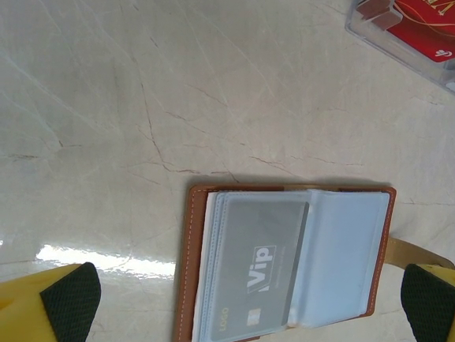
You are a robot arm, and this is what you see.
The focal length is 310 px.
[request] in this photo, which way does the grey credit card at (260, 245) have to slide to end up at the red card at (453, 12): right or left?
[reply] right
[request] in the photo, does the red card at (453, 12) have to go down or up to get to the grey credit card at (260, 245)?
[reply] down
